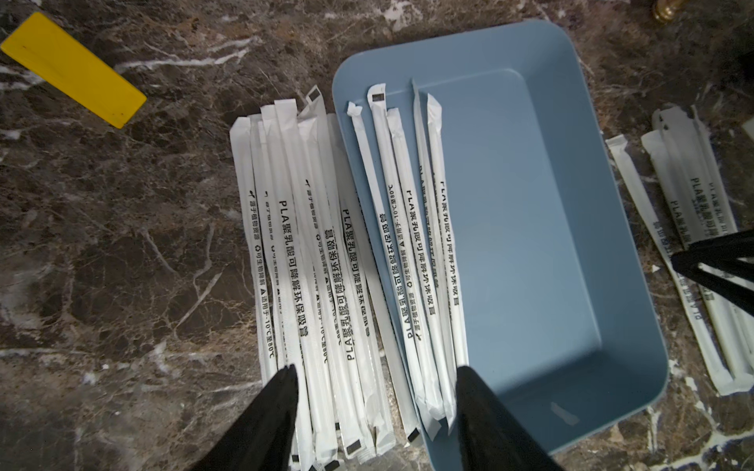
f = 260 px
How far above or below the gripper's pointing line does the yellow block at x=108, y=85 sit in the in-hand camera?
Up: 88 mm

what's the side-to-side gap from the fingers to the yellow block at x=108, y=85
Left: 175 mm

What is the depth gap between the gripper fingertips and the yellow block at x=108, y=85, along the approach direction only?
136 mm

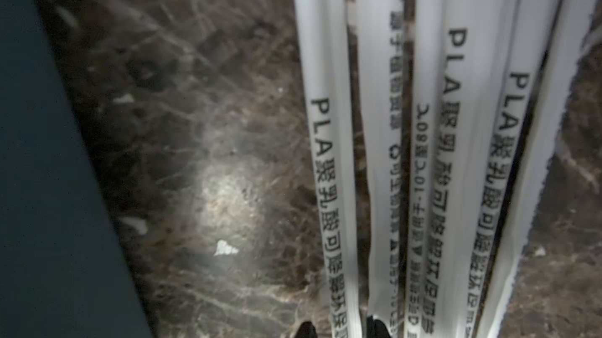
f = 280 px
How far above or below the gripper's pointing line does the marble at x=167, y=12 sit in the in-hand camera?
Up: 89 mm

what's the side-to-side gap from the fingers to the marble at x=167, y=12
Left: 42 mm

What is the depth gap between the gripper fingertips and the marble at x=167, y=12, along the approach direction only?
15 mm

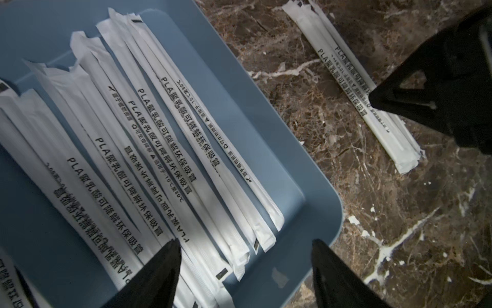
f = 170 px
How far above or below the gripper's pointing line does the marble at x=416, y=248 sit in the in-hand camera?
Down: 103 mm

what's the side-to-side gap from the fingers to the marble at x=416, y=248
Right: 208 mm

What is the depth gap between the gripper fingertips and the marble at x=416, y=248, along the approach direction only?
71 mm

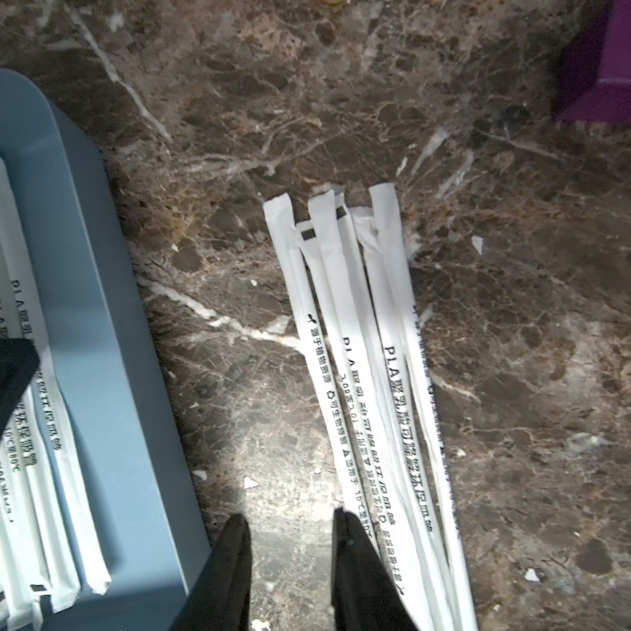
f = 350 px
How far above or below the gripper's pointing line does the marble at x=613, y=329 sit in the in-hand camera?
Up: 13 mm

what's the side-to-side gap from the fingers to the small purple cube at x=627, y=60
Right: 122 mm

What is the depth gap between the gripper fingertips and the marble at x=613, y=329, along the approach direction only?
83 mm

